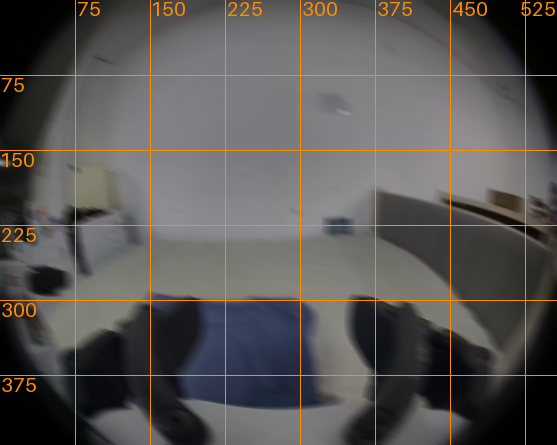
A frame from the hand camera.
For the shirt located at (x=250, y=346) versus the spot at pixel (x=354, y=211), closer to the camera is the shirt located at (x=250, y=346).
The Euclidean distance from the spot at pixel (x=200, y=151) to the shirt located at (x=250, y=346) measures 1244 mm.
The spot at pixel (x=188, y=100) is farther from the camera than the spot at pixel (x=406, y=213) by 270 mm.
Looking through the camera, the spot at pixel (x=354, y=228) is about 1181 mm away.
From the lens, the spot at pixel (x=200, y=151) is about 1082 mm away.
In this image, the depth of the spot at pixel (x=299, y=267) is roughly 750 mm.
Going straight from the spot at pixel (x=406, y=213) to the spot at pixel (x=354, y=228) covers 506 mm.
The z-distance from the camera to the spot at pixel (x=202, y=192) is 1161 mm.
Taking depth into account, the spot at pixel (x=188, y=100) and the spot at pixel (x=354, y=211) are 1606 mm apart.
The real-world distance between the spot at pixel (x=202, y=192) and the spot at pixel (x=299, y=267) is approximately 909 mm.
